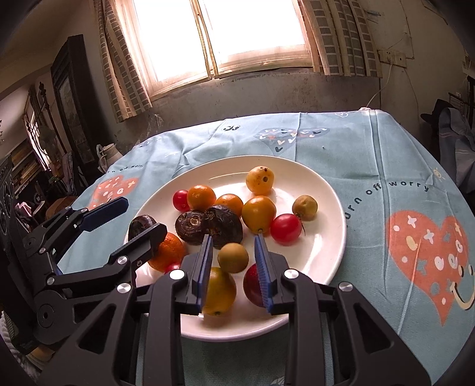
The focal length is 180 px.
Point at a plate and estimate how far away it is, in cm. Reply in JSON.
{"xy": [327, 190], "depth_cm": 18.8}
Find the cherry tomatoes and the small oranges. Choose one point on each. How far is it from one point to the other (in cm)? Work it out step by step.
Cherry tomatoes: pixel (286, 229), depth: about 16.7 cm
Small oranges: pixel (201, 197), depth: about 22.2 cm
Difference across the image: about 9.5 cm
Depth difference = 22.2 - 16.7 = 5.5 cm
Total distance = sqrt(difference across the image^2 + depth difference^2) = sqrt(9.5^2 + 5.5^2) = 11.0 cm
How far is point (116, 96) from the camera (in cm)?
82.6
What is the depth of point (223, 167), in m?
0.288
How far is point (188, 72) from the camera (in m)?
0.899
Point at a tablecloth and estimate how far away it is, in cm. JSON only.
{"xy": [386, 154], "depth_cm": 22.7}
